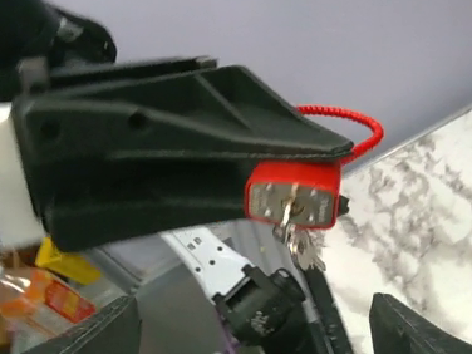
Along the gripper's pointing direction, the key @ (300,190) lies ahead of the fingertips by 4.3 cm.
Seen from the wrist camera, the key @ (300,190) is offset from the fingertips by 1.6 cm to the right.
